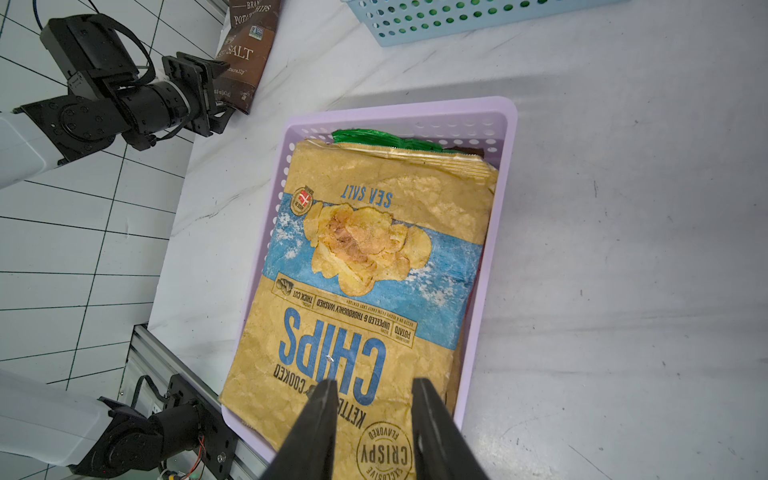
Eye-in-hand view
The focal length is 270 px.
Before approaching the lilac basket located at [473, 122], the arm must first move 8 cm right and 7 cm up.
In the wrist camera frame, the gripper points at the light blue basket located at [398, 21] by going up.
Measured at the fingertips, my distance to the tan CHIPS bag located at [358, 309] is 15 cm.
Along the gripper's pointing direction, the lilac basket located at [473, 122] lies ahead of the fingertips by 18 cm.
The scene depth at the light blue basket located at [398, 21] is 33 cm.
In the photo, the light blue basket located at [398, 21] is found to the right of the gripper.
